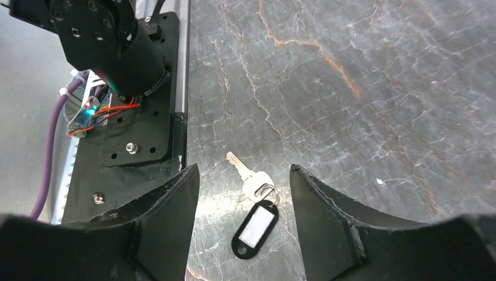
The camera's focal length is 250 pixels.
What is the maximum extent of the black-tagged key at <261, 220>?
A. 3.5 inches B. 1.9 inches
Answer: B
How wide is the black-tagged key at <261, 220>, for grasping purposes, in inches?
Answer: 0.9 inches
How far does the black-tagged key at <261, 220> lie from the point of view of this shot?
A. 7.8 inches B. 2.5 inches C. 4.4 inches D. 13.8 inches
Answer: A
Of the small silver key at <255, 180> and the black base plate at <140, 126>, which has the smaller depth?
A. the small silver key B. the black base plate
Answer: A
